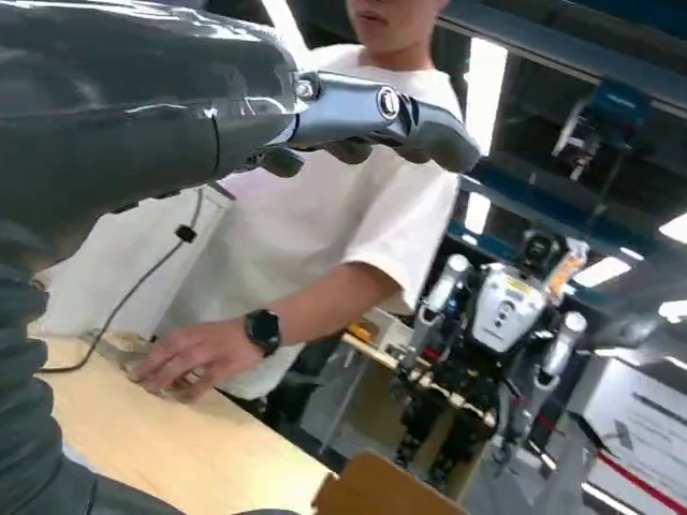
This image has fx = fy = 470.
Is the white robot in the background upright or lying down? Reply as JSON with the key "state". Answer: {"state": "upright"}
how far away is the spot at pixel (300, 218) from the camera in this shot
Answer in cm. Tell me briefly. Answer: About 77.2 cm from the camera.
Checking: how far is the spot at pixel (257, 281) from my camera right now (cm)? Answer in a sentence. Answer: The spot at pixel (257, 281) sits about 79.1 cm away.
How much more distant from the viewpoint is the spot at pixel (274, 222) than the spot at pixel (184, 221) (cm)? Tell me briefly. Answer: Roughly 12.2 cm farther from the camera.
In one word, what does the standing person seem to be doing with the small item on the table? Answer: Handling
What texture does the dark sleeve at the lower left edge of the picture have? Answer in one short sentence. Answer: It has a ribbed texture with rounded folds.
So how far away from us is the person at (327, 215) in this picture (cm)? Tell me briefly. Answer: Close to 76.2 cm.
